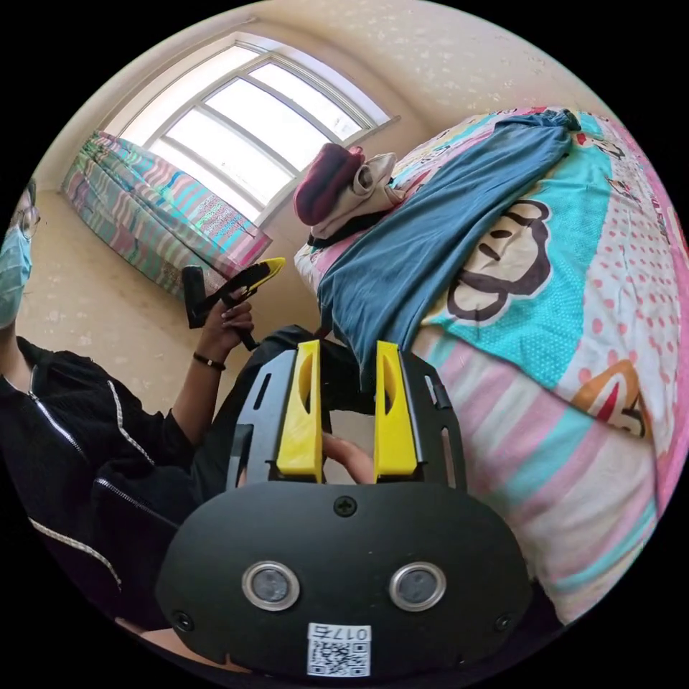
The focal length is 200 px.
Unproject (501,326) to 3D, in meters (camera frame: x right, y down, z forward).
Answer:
(0.123, -0.019, 0.130)

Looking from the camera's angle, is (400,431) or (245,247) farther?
(245,247)

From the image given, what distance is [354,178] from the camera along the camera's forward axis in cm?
39.6

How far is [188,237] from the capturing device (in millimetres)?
883

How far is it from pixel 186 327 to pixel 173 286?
1.234 feet

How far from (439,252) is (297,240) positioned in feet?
4.62

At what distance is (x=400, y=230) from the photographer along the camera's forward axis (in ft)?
0.99

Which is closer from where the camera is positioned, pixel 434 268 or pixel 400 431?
pixel 400 431

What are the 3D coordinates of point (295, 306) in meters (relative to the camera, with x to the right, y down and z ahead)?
(-0.409, -0.369, 1.611)

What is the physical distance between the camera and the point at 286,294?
5.017 ft

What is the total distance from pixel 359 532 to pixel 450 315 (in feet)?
0.57

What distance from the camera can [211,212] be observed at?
940 mm

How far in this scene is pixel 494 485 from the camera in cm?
10.0

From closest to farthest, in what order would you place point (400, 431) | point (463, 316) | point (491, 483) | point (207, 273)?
point (400, 431) < point (491, 483) < point (463, 316) < point (207, 273)

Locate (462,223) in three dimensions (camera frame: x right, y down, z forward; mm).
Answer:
(144, -156, 193)

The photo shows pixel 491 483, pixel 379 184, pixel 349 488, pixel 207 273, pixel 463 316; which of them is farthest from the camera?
pixel 207 273

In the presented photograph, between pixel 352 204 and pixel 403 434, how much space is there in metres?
0.56

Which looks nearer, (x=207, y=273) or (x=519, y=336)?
(x=519, y=336)

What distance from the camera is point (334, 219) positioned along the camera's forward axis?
50.1 cm

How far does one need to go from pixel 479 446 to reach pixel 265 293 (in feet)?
5.33

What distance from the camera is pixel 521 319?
0.12 m

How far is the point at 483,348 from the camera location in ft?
0.43

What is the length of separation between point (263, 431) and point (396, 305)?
7.63 inches
